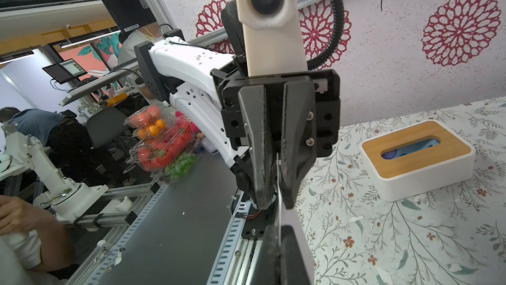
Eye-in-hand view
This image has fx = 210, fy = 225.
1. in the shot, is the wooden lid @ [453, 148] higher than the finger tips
Yes.
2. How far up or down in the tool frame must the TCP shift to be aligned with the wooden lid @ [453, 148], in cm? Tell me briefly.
It's 13.5 centimeters down in the gripper's frame.
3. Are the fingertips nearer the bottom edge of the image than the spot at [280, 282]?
No.
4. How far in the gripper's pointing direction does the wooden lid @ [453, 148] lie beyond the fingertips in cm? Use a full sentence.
Projected onto the approach axis, the distance from the fingertips to the wooden lid comes to 27.5 centimeters.
